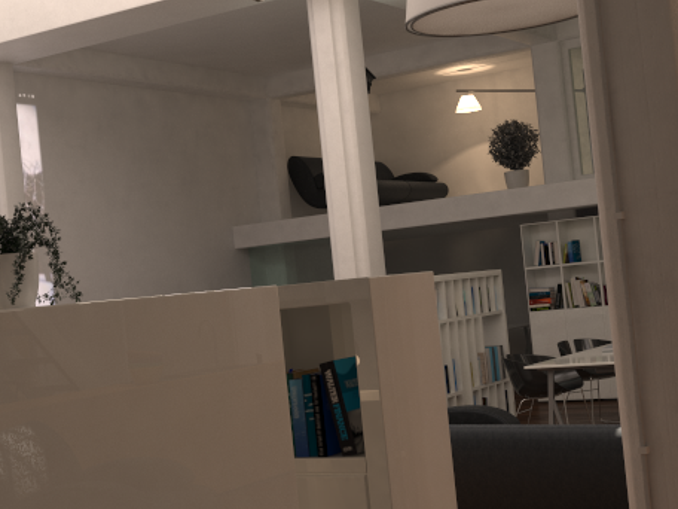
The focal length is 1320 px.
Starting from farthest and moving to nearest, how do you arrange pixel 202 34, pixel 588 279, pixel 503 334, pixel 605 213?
1. pixel 588 279
2. pixel 202 34
3. pixel 503 334
4. pixel 605 213

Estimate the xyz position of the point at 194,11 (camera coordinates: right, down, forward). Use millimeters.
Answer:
(-1565, -2624, 14191)

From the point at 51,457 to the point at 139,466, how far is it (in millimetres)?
351

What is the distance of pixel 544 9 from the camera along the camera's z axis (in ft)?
30.5

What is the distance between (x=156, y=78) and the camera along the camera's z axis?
60.8ft

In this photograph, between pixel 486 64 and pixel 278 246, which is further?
pixel 486 64

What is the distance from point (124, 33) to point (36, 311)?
12.1 metres

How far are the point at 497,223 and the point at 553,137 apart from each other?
2.68 metres

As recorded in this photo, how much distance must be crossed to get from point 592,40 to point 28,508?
337 centimetres

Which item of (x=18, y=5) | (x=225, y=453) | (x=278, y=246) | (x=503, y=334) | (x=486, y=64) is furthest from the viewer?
(x=486, y=64)

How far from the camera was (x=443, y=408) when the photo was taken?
515 cm

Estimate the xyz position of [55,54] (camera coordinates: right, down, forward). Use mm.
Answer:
(-3617, -2563, 16638)

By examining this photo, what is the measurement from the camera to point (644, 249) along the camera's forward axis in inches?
215

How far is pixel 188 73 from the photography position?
19.2m

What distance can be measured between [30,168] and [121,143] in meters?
1.98

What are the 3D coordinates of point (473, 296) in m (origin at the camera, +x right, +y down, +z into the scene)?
(1.52, 0.49, 15.30)

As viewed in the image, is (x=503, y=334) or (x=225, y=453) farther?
(x=503, y=334)

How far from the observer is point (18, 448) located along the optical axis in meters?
3.06

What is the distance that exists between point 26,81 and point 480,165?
9640 mm

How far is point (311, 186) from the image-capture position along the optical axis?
70.5 ft

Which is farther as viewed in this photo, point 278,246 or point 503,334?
point 278,246

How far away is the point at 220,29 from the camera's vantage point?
16.9 m

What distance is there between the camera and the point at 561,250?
727 inches
